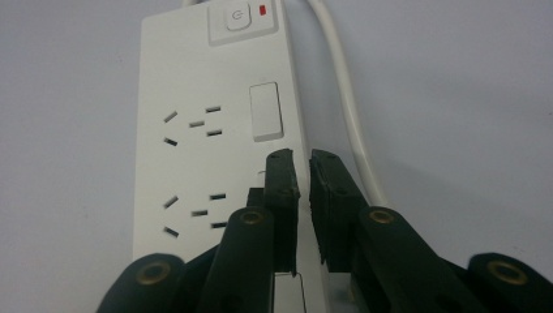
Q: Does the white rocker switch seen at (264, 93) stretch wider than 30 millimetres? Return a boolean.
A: False
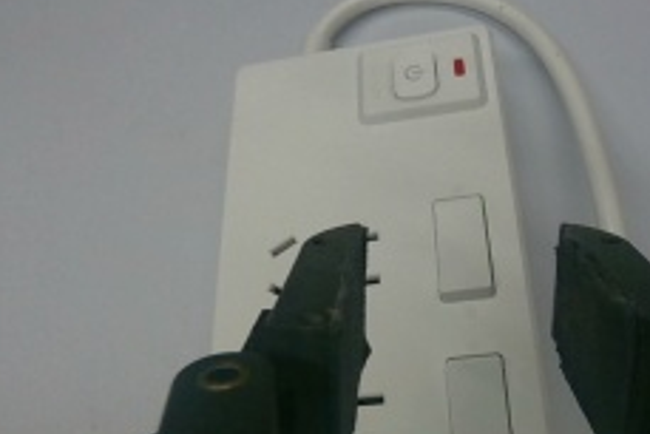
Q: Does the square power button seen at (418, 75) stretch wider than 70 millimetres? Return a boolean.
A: False
